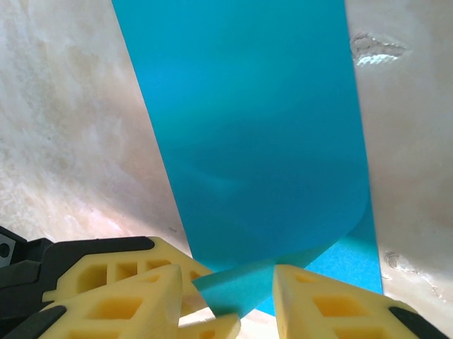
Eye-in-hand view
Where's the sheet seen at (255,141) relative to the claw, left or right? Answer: Confirmed: right.
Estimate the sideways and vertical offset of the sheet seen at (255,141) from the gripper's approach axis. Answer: Go 0.4 inches right and 1.4 inches up.
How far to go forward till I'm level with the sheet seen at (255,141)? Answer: Looks like 1.4 inches.
